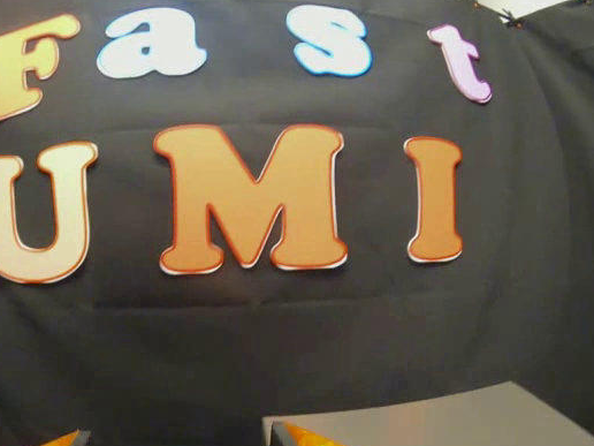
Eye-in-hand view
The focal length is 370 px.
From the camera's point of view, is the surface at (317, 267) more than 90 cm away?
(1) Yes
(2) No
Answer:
(2)
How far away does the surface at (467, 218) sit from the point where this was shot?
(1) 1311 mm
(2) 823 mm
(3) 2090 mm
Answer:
(2)
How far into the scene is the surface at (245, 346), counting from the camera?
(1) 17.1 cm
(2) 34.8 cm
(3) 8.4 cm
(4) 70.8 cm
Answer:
(4)
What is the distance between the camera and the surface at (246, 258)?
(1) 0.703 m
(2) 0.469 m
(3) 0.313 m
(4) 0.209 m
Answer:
(1)
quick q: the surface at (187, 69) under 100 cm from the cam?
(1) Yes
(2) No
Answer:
(1)
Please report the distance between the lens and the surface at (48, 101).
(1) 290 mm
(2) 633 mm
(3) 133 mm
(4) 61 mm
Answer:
(2)
